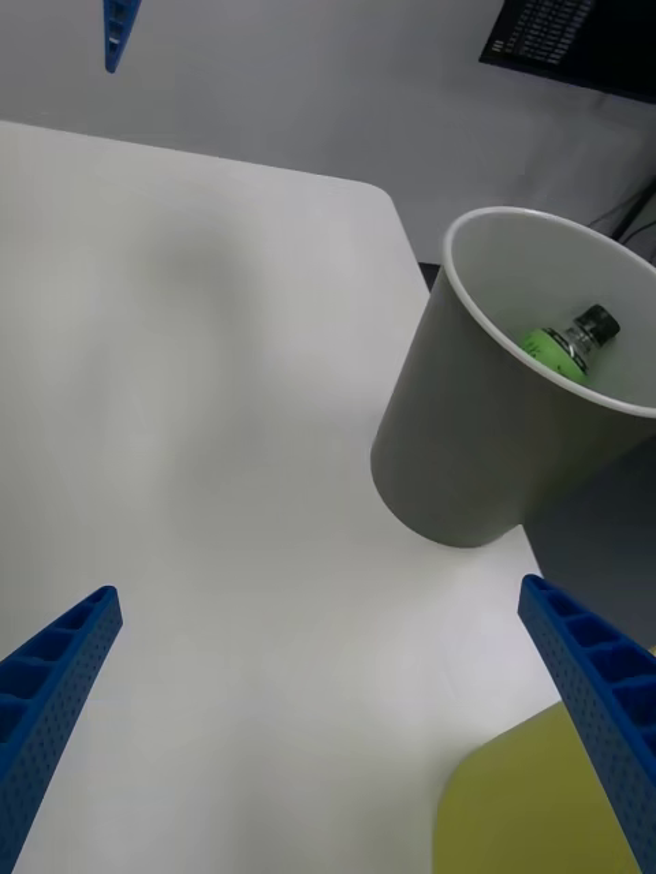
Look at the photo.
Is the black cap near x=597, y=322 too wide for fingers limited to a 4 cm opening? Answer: No.
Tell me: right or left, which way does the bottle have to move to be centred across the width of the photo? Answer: Left.
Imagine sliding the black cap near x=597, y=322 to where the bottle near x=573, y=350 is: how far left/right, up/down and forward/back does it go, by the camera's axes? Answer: Left 2.0 cm, down 2.2 cm, back 0.0 cm.
